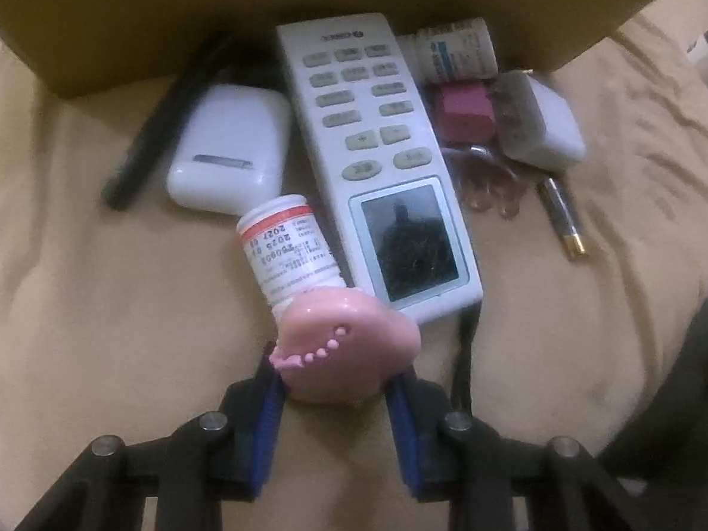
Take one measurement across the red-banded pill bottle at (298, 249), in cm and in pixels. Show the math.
Physical size ≈ 2.6 cm
Edges: (253, 271), (324, 237)
Size in pixels = √((324 - 253)² + (271 - 237)²) = 79 px
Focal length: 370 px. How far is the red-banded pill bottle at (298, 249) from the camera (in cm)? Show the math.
Distance = focal length × physical size / size in pixels = 370 × 2.6 / 79 = 12.2 cm
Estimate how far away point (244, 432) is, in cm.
7.3
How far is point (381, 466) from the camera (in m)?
0.128
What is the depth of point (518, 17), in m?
0.127
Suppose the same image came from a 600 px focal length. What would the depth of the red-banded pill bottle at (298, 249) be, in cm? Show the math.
Distance = focal length × physical size / size in pixels = 600 × 2.6 / 79 = 19.7 cm
